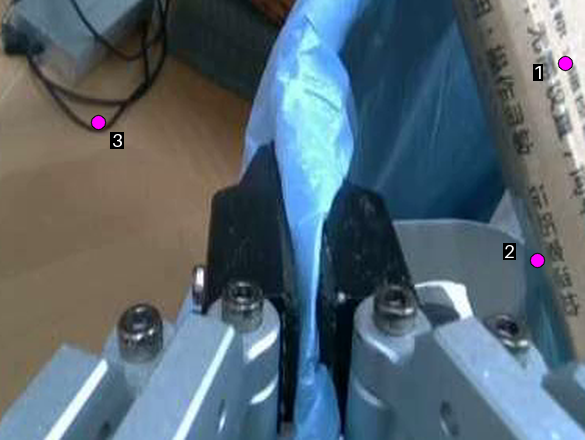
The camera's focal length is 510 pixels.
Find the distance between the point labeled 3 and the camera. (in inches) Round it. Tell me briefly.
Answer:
It's about 31 inches away.
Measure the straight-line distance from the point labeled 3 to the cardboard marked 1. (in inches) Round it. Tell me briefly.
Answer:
Around 31 inches.
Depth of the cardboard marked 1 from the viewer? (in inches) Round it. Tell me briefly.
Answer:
Maybe 3 inches.
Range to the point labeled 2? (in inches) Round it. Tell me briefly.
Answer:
The point labeled 2 sits about 4 inches away.
